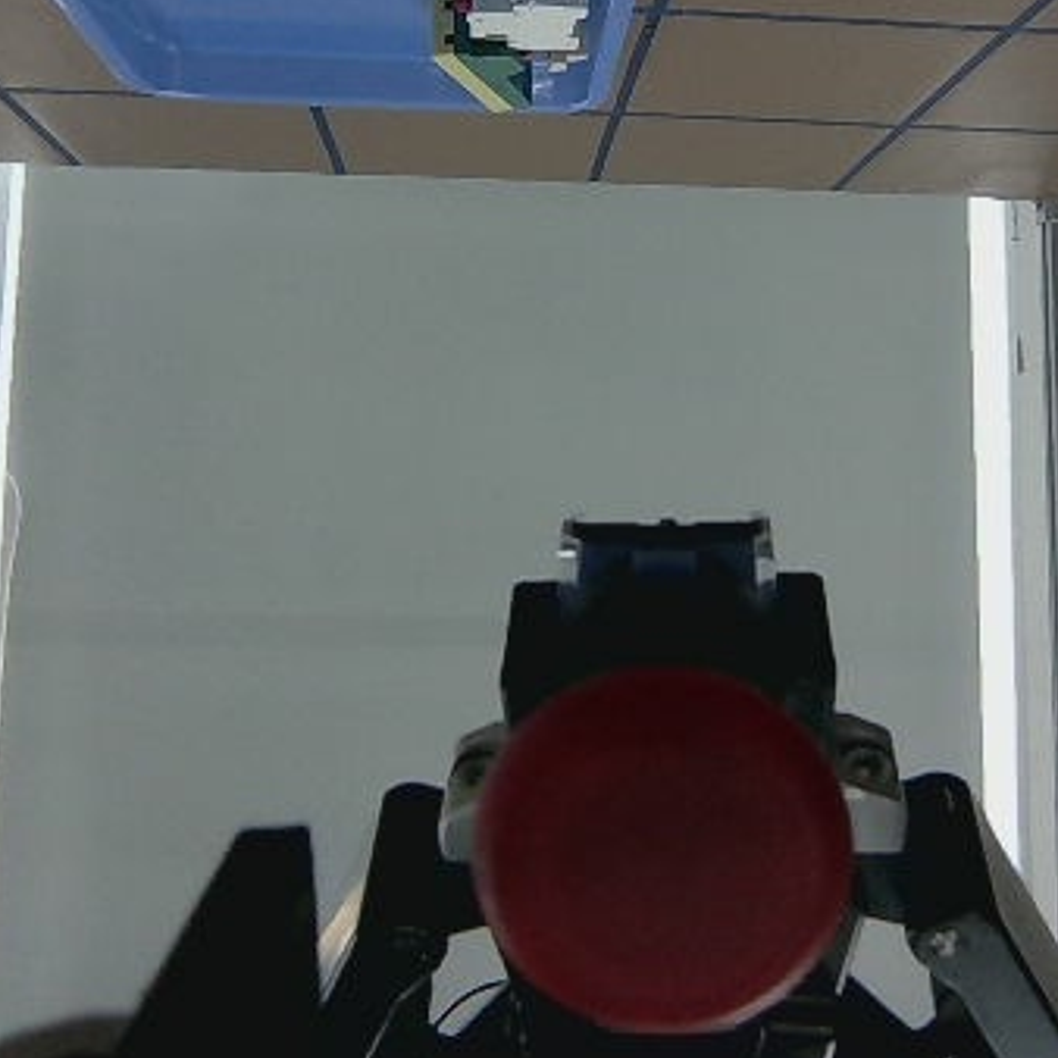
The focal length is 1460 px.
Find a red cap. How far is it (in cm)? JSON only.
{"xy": [658, 818], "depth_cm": 14.8}
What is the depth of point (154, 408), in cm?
243.2
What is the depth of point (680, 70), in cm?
106.2
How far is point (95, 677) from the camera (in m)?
2.382
